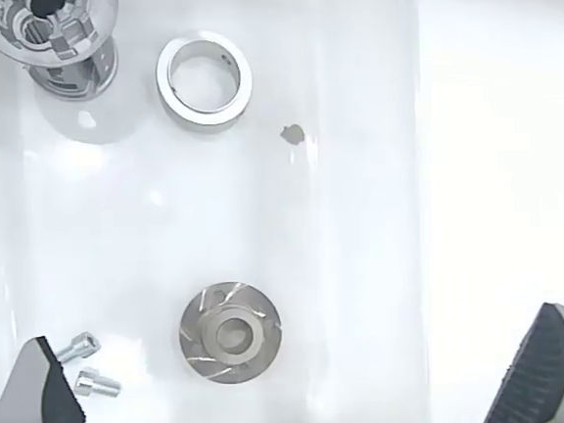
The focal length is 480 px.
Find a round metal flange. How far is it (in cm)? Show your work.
Location: (229, 327)
Endpoints: (179, 332), (281, 332)
Span in pixels = 281 - 179 = 102 px
True span ≈ 5.4 cm
Depth = focal length * true span / span in pixels = 480 * 5.4 / 102 = 25.4 cm
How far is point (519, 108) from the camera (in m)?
0.309
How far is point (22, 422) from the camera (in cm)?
8.9
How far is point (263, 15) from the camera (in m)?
0.265
